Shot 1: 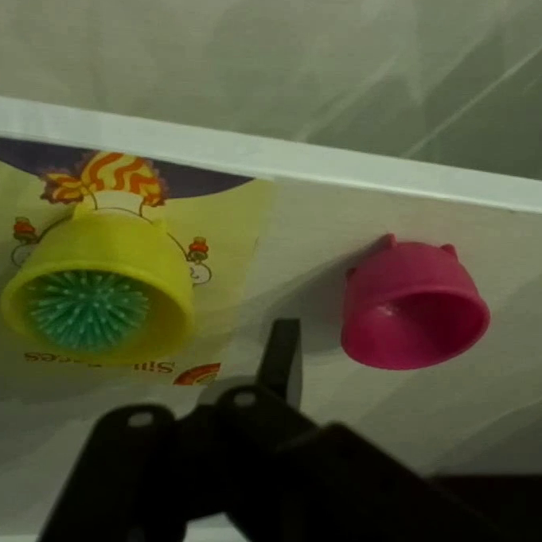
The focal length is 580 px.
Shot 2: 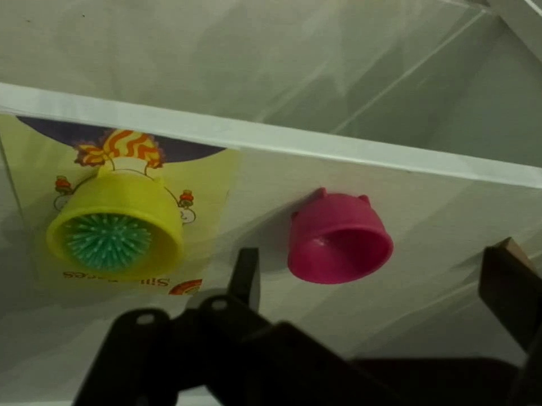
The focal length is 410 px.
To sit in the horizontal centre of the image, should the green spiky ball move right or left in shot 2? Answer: right
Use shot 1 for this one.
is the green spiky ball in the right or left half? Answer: left
